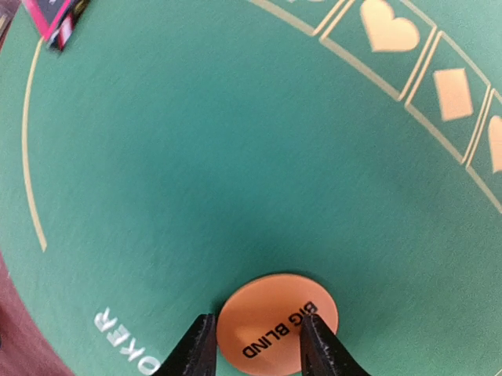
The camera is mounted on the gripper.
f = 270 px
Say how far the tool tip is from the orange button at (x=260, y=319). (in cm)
~0.5 cm
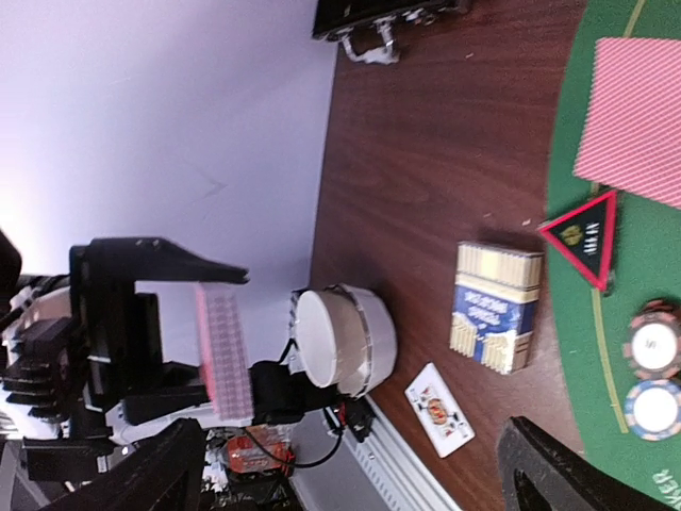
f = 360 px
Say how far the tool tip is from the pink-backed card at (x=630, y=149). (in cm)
~20.7 cm
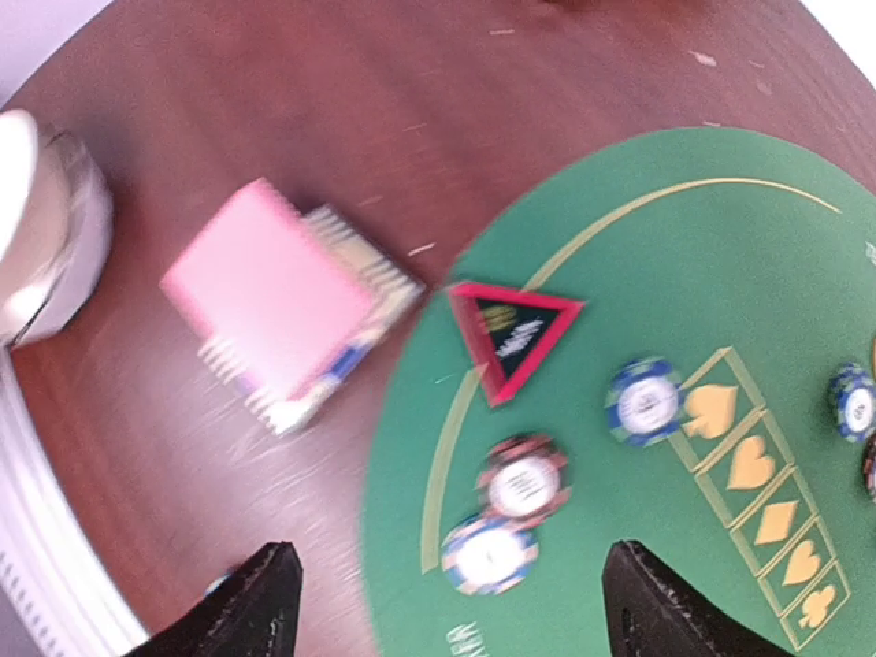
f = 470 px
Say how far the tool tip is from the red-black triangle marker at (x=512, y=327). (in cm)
~13.9 cm
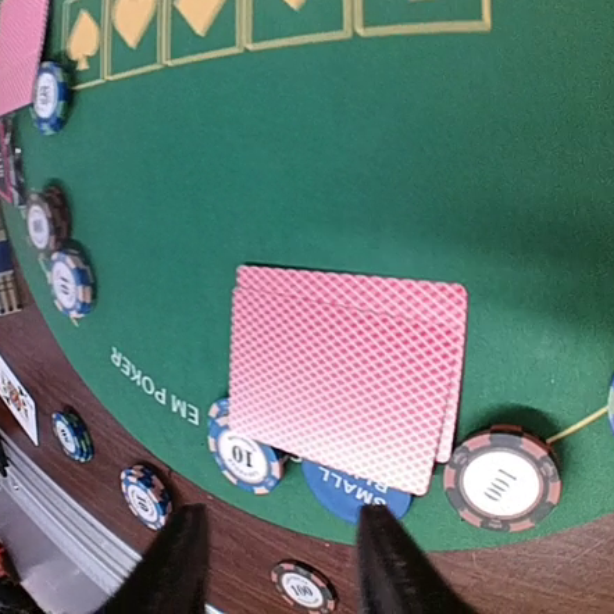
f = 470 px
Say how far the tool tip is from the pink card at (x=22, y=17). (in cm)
~32.2 cm
